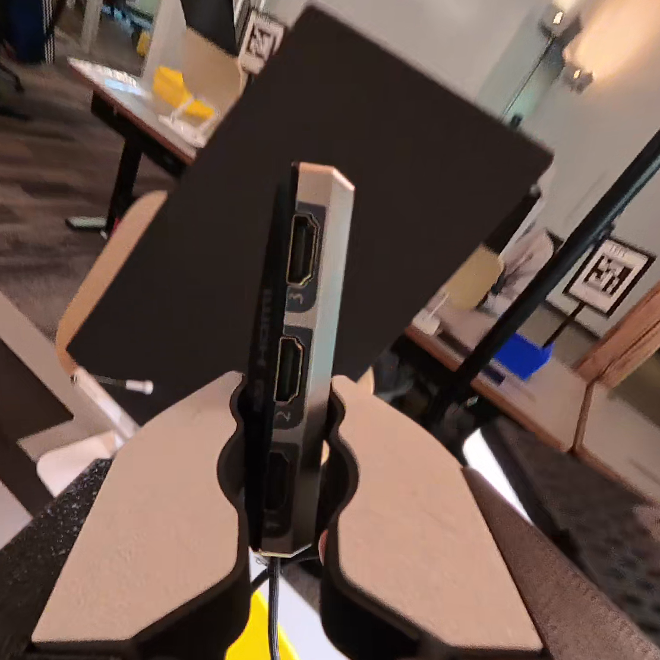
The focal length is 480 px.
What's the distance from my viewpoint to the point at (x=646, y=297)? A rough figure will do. 2.27 meters
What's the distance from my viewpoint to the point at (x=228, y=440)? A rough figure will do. 0.10 meters
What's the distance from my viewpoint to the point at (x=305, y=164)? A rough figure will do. 0.11 meters
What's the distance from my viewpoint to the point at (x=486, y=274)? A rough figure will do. 1.61 meters
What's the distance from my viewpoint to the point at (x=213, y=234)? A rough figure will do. 0.51 meters
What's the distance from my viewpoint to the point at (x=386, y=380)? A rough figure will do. 2.27 meters
